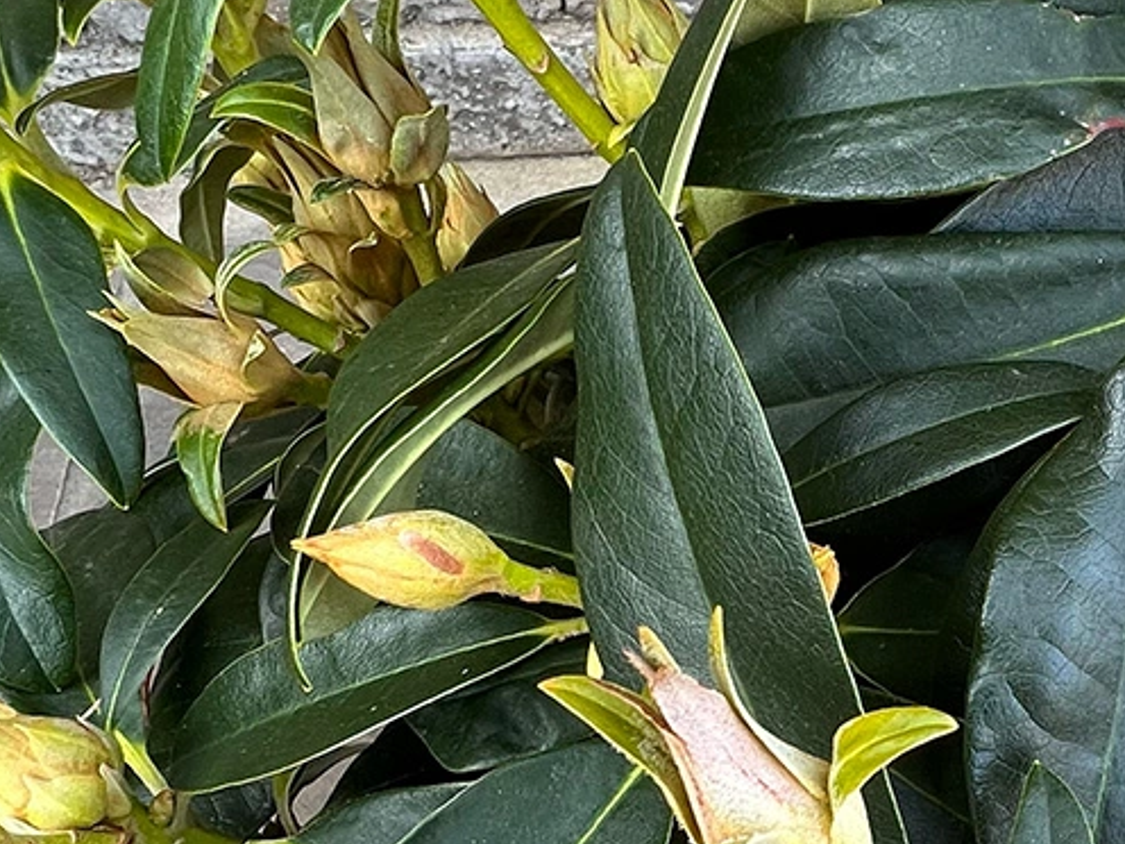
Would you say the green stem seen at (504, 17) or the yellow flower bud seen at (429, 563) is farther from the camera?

the green stem

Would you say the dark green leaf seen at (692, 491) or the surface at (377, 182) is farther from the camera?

the surface at (377, 182)

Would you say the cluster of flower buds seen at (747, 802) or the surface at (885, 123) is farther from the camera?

the surface at (885, 123)

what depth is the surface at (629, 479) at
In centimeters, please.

39.5 centimeters

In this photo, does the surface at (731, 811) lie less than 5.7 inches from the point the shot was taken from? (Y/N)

N

